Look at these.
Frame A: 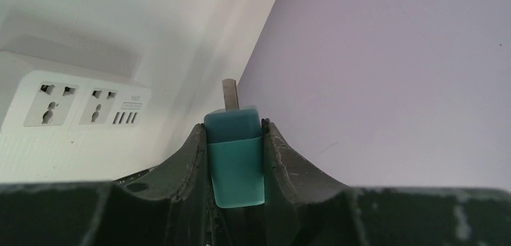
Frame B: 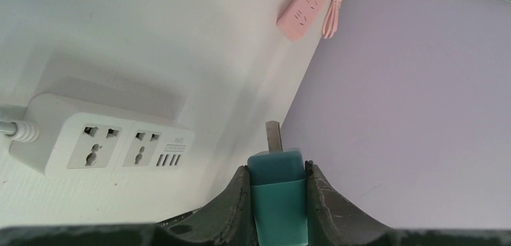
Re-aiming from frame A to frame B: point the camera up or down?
Up
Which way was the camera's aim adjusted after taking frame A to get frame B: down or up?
Up
